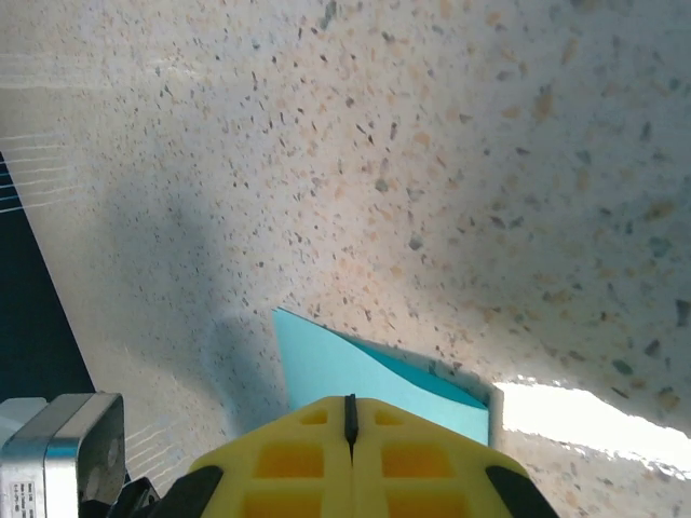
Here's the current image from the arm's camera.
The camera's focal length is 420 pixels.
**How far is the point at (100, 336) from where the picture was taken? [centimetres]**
48.4 cm

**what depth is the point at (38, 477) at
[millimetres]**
136 mm

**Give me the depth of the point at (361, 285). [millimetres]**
127 mm

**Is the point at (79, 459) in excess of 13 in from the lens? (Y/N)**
N

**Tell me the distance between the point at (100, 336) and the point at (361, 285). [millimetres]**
465 mm

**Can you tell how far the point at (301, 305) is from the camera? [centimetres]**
15.5 cm

